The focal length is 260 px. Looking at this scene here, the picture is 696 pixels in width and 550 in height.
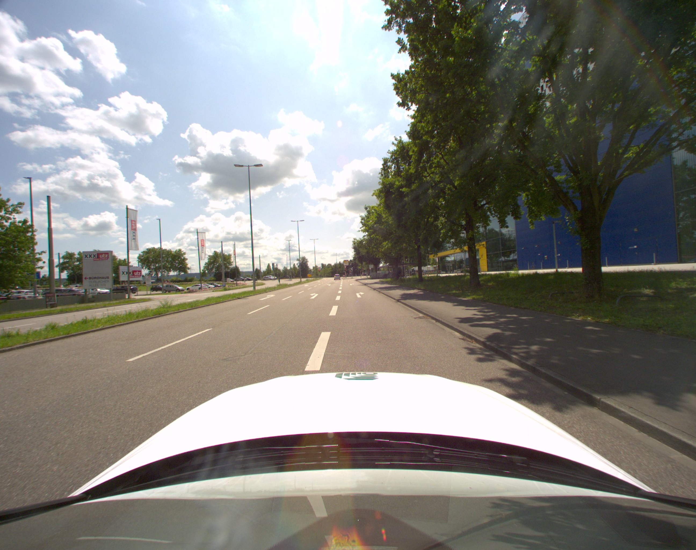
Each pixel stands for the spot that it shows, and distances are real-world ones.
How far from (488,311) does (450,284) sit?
40.0 feet

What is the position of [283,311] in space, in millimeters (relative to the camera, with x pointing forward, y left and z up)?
(11454, 3060, -1671)

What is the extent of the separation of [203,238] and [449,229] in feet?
150

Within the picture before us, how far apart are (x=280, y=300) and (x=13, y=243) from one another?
21648mm

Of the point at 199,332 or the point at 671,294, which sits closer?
the point at 199,332

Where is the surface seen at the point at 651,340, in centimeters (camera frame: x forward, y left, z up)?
(459, -526, -116)

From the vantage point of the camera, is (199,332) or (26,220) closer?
(199,332)

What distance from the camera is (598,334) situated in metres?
5.14

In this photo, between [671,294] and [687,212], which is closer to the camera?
[671,294]

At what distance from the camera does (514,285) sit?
13.9 meters

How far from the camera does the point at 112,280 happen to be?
29.7 meters

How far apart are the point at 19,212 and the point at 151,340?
27116 millimetres

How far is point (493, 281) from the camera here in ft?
60.6

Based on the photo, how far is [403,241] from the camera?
2743 centimetres

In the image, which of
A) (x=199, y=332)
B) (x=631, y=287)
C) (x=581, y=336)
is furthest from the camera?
(x=631, y=287)

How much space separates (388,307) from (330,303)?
3.75 meters

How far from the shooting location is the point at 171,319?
10146 millimetres

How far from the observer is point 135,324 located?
921cm

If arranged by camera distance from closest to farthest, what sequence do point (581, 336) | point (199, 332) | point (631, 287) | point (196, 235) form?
1. point (581, 336)
2. point (199, 332)
3. point (631, 287)
4. point (196, 235)

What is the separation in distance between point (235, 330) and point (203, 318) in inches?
131

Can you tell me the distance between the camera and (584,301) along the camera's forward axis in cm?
896

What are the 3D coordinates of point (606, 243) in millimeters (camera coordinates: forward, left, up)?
(24142, -23548, 2719)

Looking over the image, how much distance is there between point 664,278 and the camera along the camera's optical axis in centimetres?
1005
